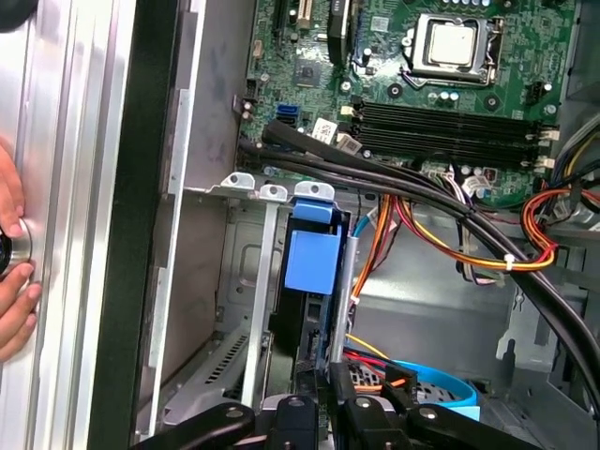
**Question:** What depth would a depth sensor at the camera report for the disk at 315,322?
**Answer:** about 17cm

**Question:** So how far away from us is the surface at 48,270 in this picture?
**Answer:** about 35cm

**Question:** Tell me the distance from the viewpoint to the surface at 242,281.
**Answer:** about 32cm

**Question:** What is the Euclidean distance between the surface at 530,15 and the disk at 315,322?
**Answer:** about 29cm

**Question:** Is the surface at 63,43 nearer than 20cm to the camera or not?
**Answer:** no

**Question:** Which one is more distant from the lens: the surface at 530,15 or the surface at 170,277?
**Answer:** the surface at 530,15

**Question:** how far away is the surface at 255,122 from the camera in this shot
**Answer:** about 30cm

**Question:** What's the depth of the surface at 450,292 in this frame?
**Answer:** about 31cm

